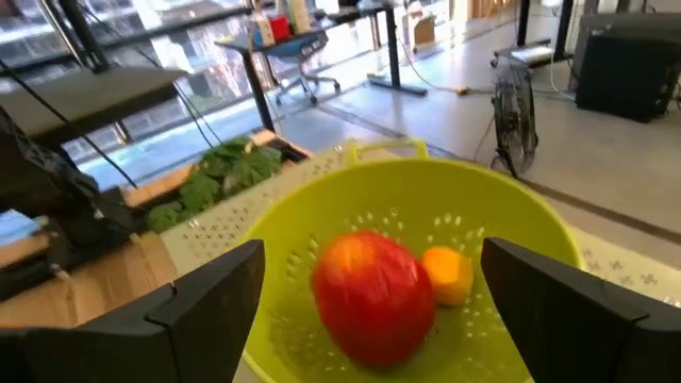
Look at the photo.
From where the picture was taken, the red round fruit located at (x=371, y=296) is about 0.147 meters away.
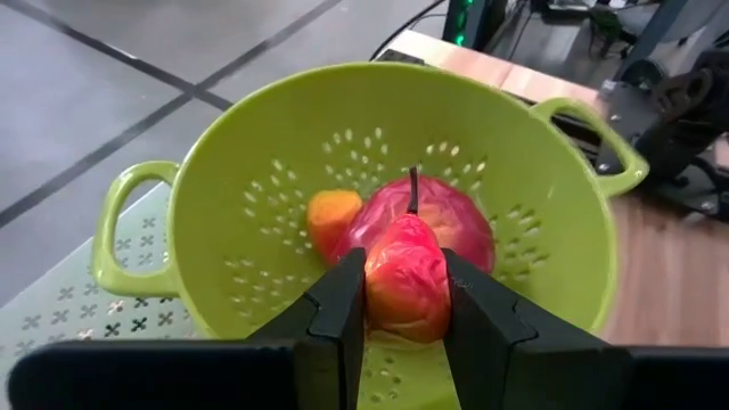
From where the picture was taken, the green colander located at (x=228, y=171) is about 0.151 meters away.
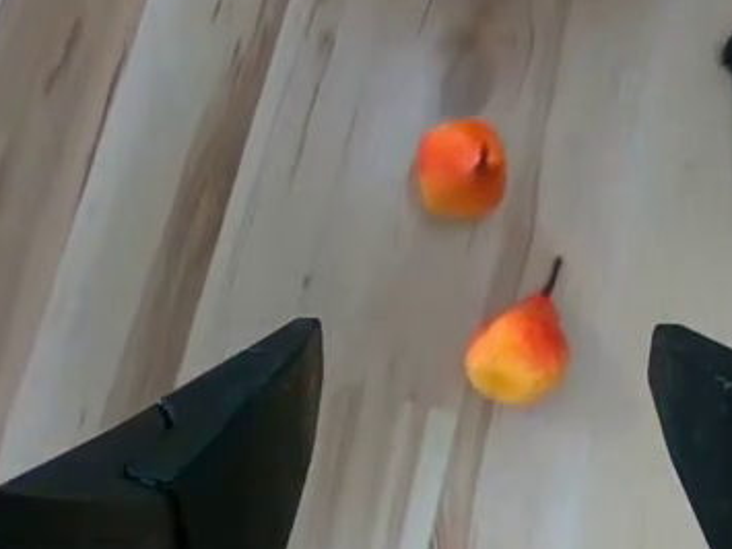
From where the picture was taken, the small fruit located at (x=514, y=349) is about 0.192 meters away.
